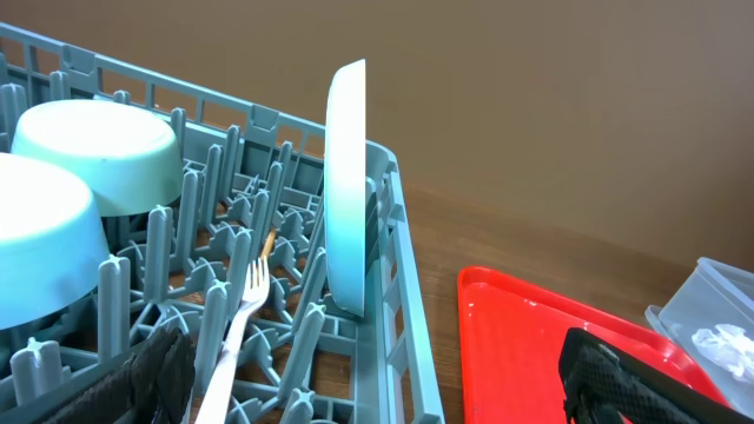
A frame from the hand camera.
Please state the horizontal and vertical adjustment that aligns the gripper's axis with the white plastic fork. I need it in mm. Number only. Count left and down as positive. [86, 105]
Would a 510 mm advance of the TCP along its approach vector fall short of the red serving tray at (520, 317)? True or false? False.
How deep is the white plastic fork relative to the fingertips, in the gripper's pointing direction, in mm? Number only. 77
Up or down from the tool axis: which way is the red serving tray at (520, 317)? down
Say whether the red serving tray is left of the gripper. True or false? False.
